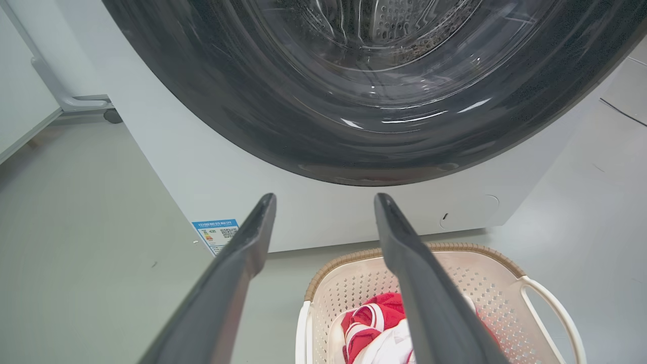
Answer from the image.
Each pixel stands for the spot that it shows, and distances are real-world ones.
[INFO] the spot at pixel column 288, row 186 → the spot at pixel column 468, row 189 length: 0.284 m
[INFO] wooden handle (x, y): not found
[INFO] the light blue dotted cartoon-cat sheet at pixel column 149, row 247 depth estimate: no light blue dotted cartoon-cat sheet in this image
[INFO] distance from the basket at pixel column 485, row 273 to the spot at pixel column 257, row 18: 0.422 m
